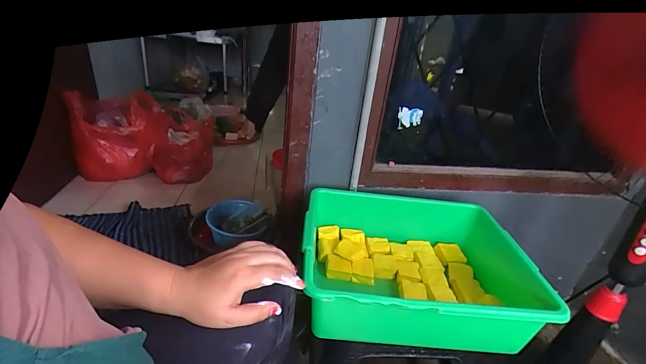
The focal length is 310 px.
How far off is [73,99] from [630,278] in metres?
1.555

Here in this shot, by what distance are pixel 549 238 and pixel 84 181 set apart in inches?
65.15

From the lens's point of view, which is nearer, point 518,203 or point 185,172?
point 518,203

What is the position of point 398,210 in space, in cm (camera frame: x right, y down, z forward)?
(16.6, 6.4, 69.1)

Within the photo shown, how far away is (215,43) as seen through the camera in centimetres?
173.4

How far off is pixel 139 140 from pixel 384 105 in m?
1.003

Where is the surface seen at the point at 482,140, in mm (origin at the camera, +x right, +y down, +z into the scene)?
(437, -114, 858)

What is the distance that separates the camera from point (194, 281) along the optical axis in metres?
0.344

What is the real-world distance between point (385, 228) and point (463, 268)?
18.0 centimetres

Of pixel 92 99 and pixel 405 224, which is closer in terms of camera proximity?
pixel 405 224

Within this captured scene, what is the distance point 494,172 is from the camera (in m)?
0.784

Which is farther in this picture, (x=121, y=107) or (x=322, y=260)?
(x=121, y=107)

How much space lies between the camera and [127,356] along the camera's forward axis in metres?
0.233

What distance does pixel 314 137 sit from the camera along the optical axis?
0.663 meters

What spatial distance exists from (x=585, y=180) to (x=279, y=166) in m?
0.861

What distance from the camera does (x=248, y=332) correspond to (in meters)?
0.376

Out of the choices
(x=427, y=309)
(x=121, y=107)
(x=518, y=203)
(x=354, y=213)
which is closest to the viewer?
(x=427, y=309)

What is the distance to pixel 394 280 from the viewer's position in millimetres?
619

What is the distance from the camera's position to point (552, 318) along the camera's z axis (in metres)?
0.433

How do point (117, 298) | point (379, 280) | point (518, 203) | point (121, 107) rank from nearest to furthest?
point (117, 298)
point (379, 280)
point (518, 203)
point (121, 107)

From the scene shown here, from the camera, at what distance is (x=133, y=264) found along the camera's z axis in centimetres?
35.0

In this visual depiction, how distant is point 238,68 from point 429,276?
214.9cm

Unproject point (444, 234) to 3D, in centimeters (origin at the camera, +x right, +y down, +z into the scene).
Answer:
(27.7, 11.9, 71.2)
